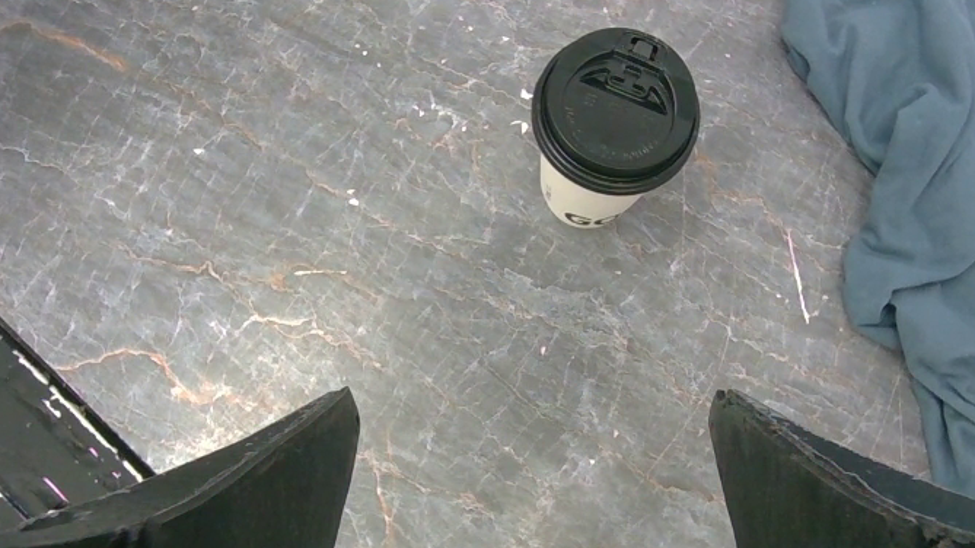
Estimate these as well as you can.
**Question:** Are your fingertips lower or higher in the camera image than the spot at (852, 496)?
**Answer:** higher

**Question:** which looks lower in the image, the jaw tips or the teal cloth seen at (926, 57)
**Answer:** the jaw tips

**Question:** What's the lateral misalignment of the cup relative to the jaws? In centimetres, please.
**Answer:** right: 4 cm

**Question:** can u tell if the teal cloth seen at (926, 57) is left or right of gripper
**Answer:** right

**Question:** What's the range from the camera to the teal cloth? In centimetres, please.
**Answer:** 42 cm

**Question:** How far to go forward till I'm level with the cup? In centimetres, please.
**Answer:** 21 cm

